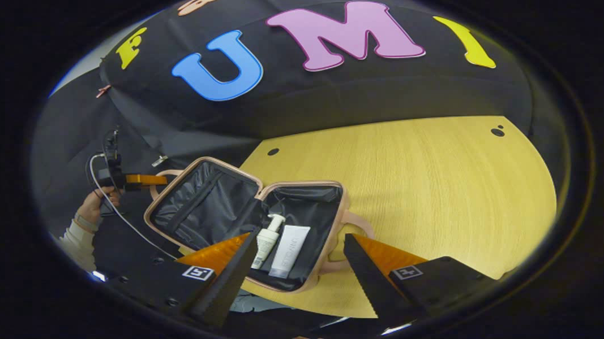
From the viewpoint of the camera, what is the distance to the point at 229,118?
2.082ft

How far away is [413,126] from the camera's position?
48.4 centimetres

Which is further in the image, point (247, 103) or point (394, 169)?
point (247, 103)

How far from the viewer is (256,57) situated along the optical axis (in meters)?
0.402

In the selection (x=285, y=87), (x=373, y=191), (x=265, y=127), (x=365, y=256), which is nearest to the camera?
(x=365, y=256)

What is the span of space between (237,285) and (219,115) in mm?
702

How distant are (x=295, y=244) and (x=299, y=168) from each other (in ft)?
0.998

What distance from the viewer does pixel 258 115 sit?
63.4 centimetres

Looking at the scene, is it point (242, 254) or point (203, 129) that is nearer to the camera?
point (242, 254)

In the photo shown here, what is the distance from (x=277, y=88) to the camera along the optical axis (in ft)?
1.705

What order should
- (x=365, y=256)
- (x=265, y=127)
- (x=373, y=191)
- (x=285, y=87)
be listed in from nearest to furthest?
(x=365, y=256)
(x=373, y=191)
(x=285, y=87)
(x=265, y=127)

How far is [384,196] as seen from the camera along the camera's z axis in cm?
36.0

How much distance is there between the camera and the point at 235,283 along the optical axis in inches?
3.06

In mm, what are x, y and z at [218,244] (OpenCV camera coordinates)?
(-66, 67, 112)

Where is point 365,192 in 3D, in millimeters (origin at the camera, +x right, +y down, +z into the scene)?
(155, 63, 395)

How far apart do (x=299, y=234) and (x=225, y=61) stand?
636 millimetres

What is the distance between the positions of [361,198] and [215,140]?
662 millimetres

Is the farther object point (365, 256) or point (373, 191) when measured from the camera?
point (373, 191)

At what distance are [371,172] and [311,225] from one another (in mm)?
224

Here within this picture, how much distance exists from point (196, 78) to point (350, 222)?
2.383 feet

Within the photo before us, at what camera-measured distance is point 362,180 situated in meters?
0.427

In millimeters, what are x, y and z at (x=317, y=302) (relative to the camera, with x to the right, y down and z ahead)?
(34, 283, 221)

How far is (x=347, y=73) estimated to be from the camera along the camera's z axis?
1.383 ft
